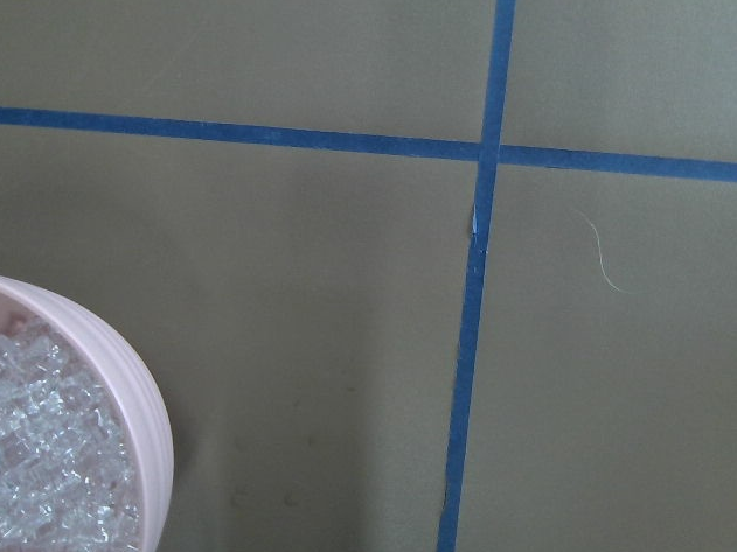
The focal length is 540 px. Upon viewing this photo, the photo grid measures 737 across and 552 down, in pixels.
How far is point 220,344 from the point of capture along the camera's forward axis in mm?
314

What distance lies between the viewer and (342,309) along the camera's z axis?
0.307 metres

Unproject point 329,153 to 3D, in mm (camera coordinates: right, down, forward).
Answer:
(-22, -69, 303)

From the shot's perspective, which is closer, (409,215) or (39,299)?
(39,299)

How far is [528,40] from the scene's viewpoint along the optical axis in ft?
0.957

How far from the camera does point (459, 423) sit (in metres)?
0.306

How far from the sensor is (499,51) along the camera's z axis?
0.962 ft

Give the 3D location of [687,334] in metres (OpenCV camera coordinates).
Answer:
(0.174, 0.032, 0.294)

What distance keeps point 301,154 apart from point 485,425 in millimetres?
185

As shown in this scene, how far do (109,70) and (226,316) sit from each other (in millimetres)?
158

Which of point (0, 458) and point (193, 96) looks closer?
point (0, 458)

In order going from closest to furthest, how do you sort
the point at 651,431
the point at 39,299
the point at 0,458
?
the point at 39,299, the point at 0,458, the point at 651,431

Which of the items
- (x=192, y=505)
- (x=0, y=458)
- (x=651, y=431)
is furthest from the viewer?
(x=192, y=505)

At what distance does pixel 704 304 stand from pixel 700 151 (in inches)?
3.24

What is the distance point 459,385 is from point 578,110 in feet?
0.540

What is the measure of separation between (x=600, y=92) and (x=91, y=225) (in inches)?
11.69

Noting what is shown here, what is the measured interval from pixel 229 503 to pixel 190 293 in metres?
0.126

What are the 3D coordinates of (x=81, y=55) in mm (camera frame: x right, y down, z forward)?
(-167, -128, 312)

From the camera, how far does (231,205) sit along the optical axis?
309 millimetres

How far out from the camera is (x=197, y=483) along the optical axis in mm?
319

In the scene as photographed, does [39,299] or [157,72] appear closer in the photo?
[39,299]

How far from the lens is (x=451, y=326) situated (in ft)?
0.995

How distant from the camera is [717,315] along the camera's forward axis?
0.292m
